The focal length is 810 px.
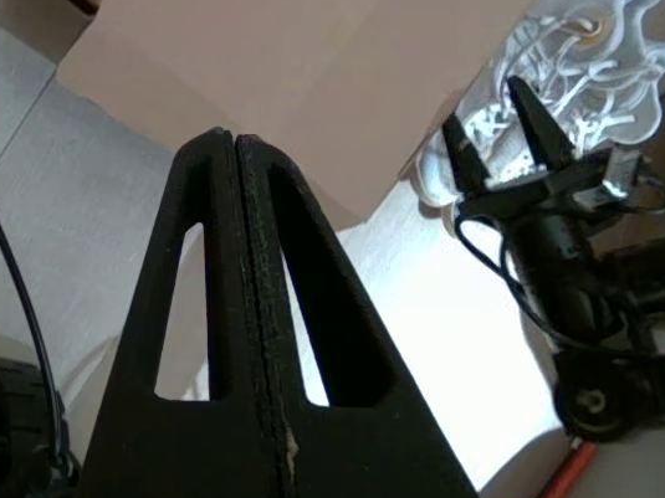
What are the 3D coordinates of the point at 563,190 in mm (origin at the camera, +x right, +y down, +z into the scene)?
(180, -48, 697)

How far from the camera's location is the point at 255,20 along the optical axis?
483mm

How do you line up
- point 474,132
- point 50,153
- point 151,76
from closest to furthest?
point 151,76, point 50,153, point 474,132

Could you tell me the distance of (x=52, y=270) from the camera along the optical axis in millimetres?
629

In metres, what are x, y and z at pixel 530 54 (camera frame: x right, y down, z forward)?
(0.180, -0.184, 0.800)

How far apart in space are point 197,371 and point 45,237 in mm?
207

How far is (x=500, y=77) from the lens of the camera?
0.80 metres

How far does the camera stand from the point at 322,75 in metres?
0.54

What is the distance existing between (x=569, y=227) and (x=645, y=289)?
0.235ft

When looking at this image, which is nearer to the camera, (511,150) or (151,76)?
(151,76)

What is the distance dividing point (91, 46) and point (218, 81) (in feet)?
0.29

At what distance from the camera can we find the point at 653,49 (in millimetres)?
844

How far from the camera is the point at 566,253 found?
0.70 metres

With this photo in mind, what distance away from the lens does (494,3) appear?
2.056ft

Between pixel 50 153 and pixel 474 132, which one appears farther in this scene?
pixel 474 132

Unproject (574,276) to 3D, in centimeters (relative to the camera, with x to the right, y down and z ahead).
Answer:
(18.7, 2.0, 69.9)

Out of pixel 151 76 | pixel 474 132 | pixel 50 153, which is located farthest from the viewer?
pixel 474 132

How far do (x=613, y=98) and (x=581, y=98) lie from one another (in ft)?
0.09

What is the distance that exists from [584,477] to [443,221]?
967 mm

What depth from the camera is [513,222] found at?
28.29 inches

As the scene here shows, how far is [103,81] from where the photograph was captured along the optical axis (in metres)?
0.44

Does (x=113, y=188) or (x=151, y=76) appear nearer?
(x=151, y=76)

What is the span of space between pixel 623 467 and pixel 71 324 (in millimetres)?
1318
